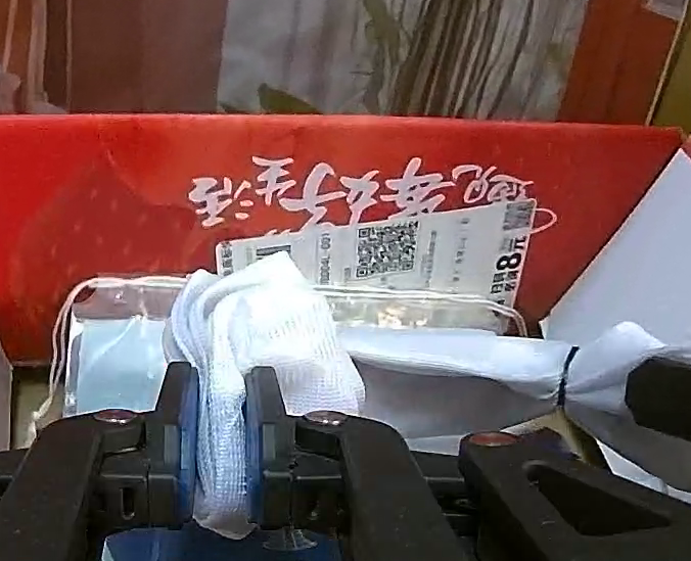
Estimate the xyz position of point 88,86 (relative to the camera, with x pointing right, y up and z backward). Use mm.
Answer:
(-176, 133, -489)

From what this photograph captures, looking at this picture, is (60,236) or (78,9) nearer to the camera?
(60,236)

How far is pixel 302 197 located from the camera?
25.8 centimetres

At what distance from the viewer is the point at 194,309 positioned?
0.143 m

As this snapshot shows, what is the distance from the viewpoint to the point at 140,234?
0.818ft

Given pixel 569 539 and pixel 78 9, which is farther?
pixel 78 9

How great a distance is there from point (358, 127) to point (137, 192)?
76 millimetres

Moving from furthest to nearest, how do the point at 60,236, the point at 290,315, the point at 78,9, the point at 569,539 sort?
1. the point at 78,9
2. the point at 60,236
3. the point at 290,315
4. the point at 569,539

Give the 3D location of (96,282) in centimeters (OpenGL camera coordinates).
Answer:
(-8.5, -0.2, -25.3)

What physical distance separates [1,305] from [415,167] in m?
0.156

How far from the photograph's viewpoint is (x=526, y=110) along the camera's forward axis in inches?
23.45

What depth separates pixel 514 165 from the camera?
27.5 centimetres

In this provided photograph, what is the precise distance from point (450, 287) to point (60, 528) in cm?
24.7

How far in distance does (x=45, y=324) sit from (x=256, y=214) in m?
0.089

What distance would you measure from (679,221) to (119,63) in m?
0.371

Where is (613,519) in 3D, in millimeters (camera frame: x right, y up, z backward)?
(32, -28, -82)

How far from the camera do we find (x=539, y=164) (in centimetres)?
27.9

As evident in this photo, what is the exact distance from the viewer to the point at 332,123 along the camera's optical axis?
0.801ft

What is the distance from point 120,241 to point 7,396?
0.077m

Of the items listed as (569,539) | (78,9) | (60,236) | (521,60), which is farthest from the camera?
(521,60)

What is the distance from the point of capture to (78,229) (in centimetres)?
24.2

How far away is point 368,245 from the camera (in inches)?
10.99

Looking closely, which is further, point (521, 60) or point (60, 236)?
point (521, 60)
